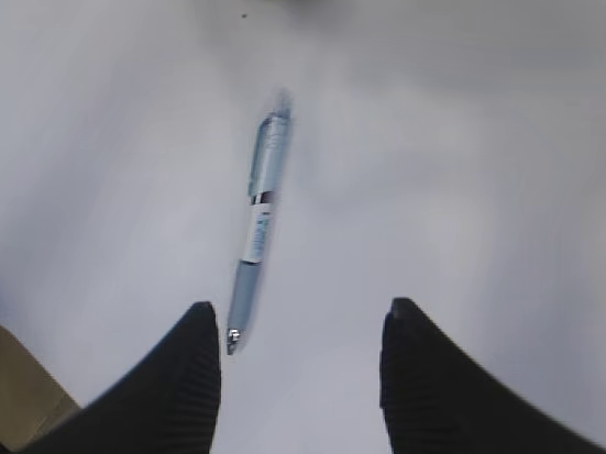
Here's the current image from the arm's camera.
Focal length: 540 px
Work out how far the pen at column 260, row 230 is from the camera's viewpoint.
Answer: 29.6 cm
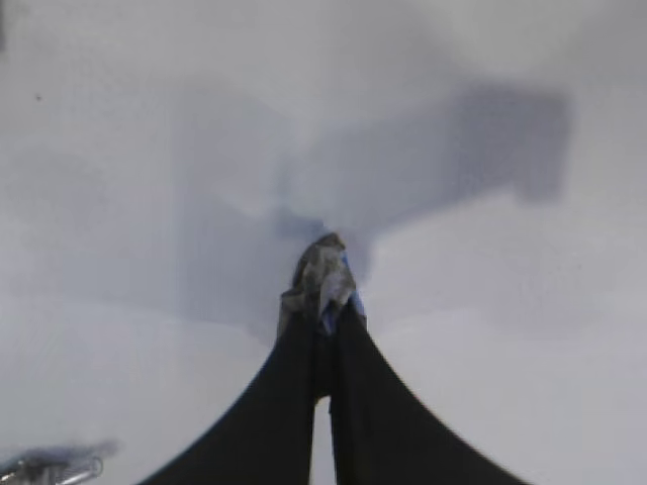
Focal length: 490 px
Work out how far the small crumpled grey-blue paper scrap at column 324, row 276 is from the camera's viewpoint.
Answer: 12.0 cm
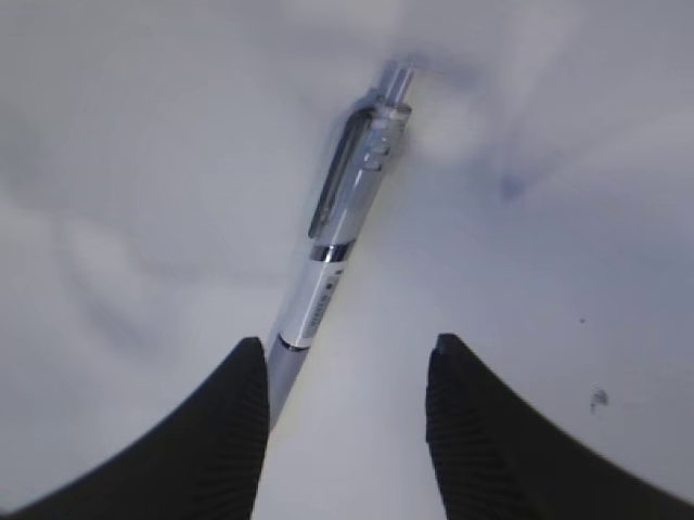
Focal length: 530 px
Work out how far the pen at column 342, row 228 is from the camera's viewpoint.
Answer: 15.9 cm
